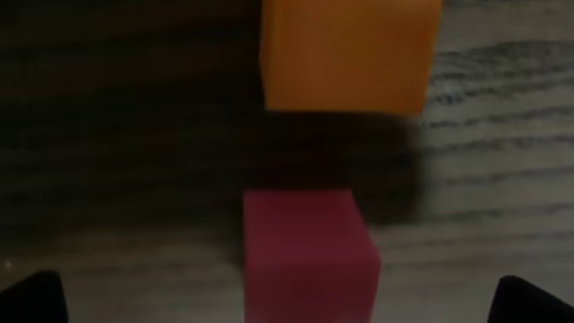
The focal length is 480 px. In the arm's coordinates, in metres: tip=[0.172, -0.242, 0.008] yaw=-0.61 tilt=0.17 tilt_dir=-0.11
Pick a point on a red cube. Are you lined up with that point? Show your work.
Red cube: pixel (310, 271)
Where the gripper would land: (272, 304)
Error right in the image: about 0.006 m
Error up in the image: about 0.013 m
Image right, in the arm's axes = (cos(yaw), sin(yaw)) = (cos(-0.61), sin(-0.61)) = (0.820, -0.573)
Image up, in the arm's axes = (-sin(yaw), cos(yaw)) = (0.573, 0.820)
Move = error right * image right + error up * image up = 0.006 * (0.820, -0.573) + 0.013 * (0.573, 0.820) = (0.012, 0.007) m
New position = tip + move = (0.172, -0.242) + (0.012, 0.007) = (0.184, -0.235) m
Distance to move = sqrt(0.012^2 + 0.007^2) = 0.014 m
Lined up (within 0.02 m)? 0.014 < 0.02, so yes
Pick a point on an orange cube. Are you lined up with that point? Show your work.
Orange cube: pixel (355, 22)
Where the gripper would land: (272, 304)
Error right in the image: about 0.012 m
Error up in the image: about 0.057 m
Image right, in the arm's axes = (cos(yaw), sin(yaw)) = (cos(-0.61), sin(-0.61)) = (0.820, -0.573)
Image up, in the arm's axes = (-sin(yaw), cos(yaw)) = (0.573, 0.820)
Move = error right * image right + error up * image up = 0.012 * (0.820, -0.573) + 0.057 * (0.573, 0.820) = (0.043, 0.040) m
New position = tip + move = (0.172, -0.242) + (0.043, 0.040) = (0.215, -0.202) m
Distance to move = sqrt(0.043^2 + 0.040^2) = 0.059 m
Lined up (within 0.02 m)? 0.059 >= 0.02, so no
